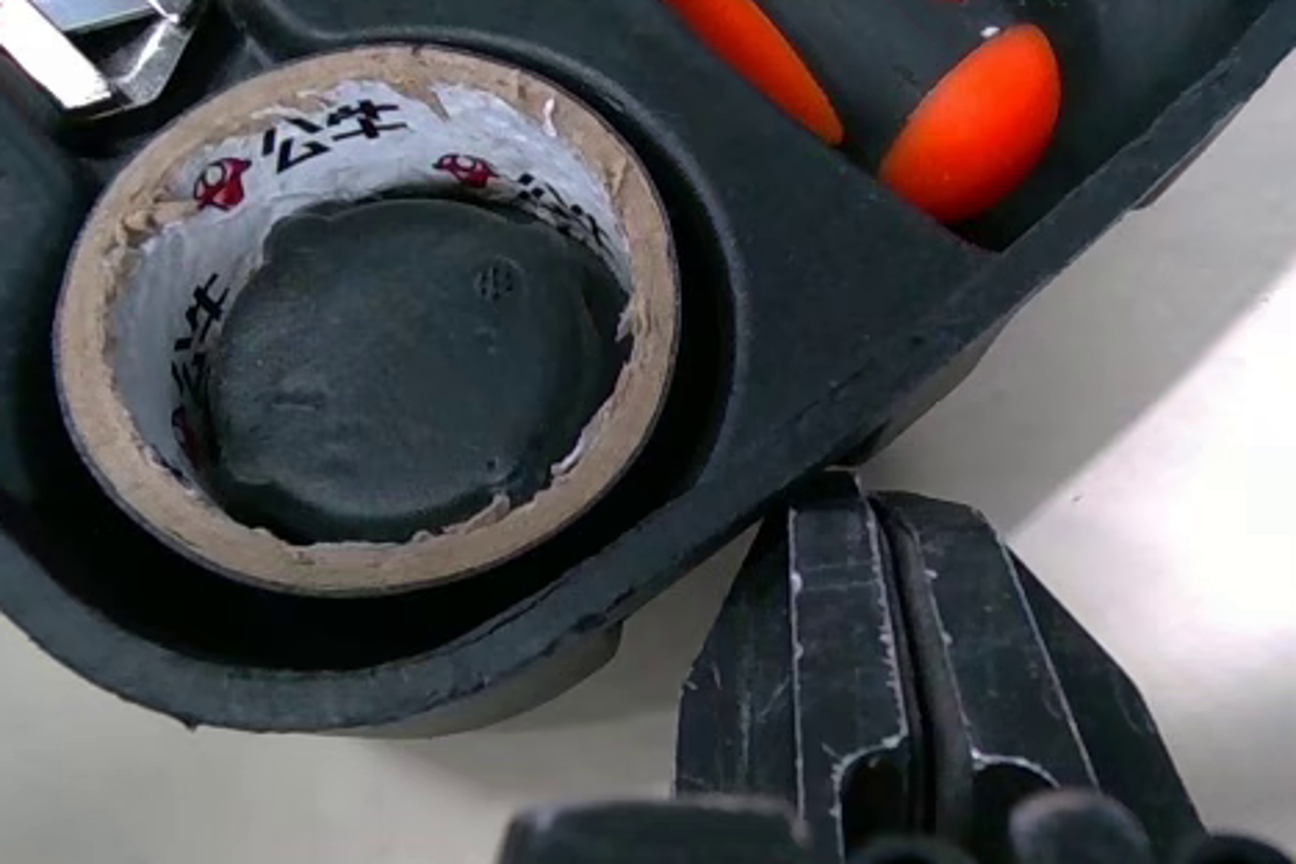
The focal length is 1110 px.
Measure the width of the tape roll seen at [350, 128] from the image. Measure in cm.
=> approx. 5.3cm
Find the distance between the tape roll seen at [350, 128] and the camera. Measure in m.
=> approx. 0.105m
